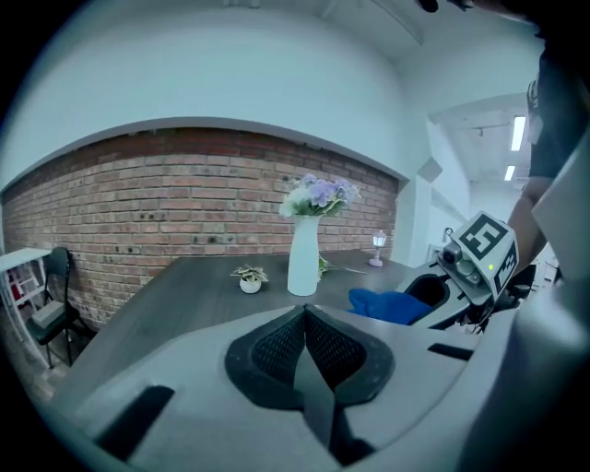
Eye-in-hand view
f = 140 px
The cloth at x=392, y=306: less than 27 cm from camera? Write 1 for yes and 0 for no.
1
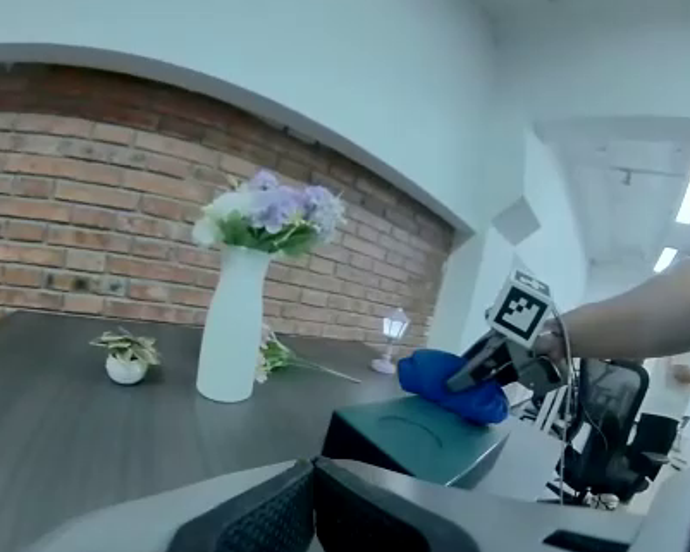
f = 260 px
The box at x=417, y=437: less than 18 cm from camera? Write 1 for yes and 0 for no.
0
